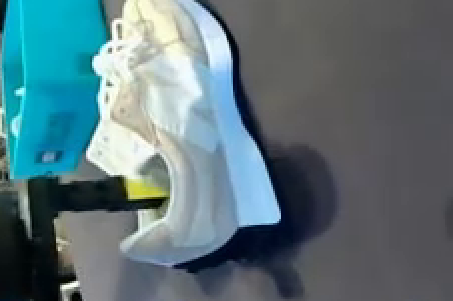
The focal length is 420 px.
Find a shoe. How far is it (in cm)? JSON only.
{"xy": [178, 126], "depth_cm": 31.5}
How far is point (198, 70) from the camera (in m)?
0.343
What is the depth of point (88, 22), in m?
0.613
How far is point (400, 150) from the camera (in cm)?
24.6
